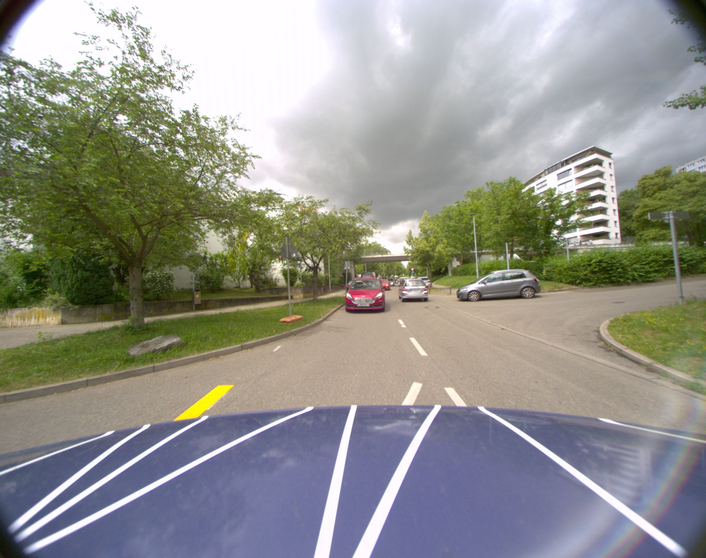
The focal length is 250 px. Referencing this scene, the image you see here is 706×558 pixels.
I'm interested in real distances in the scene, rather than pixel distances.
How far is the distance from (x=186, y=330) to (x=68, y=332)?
16.5 ft

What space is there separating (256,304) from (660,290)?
2253 centimetres

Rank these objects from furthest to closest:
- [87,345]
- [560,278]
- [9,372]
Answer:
[560,278]
[87,345]
[9,372]

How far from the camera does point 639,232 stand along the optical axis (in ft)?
52.1

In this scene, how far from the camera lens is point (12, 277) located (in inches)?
439

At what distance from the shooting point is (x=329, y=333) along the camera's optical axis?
7.69m

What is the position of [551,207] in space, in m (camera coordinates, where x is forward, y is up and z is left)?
(16.25, 4.85, -12.91)

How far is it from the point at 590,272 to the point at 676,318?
32.7 ft

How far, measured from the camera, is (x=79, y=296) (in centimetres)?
1010

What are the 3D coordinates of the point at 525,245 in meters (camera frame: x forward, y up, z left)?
(17.40, 2.53, -12.03)

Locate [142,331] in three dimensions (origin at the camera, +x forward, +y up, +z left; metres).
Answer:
(6.83, -1.36, 5.86)

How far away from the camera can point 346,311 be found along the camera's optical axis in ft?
38.2

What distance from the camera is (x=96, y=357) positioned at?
540 centimetres

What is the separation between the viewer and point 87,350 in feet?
19.0

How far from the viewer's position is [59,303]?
1006cm

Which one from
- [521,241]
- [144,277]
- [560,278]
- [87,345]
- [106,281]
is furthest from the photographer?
[521,241]

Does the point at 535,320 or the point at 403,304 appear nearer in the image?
the point at 535,320

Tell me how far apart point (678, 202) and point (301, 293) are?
24162mm

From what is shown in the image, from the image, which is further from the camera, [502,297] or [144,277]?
[144,277]

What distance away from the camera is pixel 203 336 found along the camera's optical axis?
263 inches

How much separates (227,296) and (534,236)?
21.7m

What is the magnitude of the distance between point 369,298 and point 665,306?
10.7 metres

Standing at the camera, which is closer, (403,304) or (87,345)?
(87,345)
